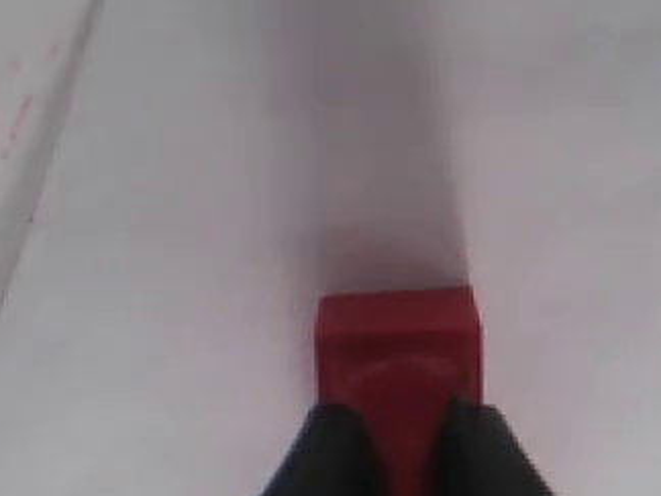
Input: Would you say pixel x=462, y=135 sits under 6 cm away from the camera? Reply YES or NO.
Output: NO.
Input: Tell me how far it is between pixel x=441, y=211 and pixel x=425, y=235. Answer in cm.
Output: The 3D distance between pixel x=441, y=211 and pixel x=425, y=235 comes to 0.4 cm.
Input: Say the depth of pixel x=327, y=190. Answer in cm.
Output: The depth of pixel x=327, y=190 is 14.4 cm.
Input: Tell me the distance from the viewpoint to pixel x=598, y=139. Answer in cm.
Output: From the lens, pixel x=598, y=139 is about 13.9 cm away.
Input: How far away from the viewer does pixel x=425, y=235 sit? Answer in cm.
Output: Pixel x=425, y=235 is at a depth of 14.5 cm.
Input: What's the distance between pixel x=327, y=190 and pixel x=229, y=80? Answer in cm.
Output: The 3D distance between pixel x=327, y=190 and pixel x=229, y=80 comes to 2.1 cm.
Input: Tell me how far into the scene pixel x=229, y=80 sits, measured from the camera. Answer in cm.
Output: Pixel x=229, y=80 has a depth from the camera of 13.9 cm.
